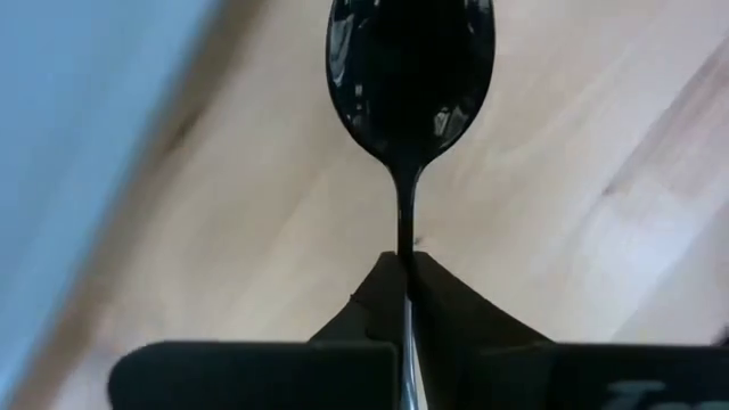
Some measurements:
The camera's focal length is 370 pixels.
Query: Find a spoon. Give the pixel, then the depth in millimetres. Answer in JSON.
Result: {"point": [409, 79], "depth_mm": 90}
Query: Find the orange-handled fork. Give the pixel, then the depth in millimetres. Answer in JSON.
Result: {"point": null, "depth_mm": null}
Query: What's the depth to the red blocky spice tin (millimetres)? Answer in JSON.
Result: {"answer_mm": null}
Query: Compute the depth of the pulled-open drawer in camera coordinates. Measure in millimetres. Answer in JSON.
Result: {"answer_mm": null}
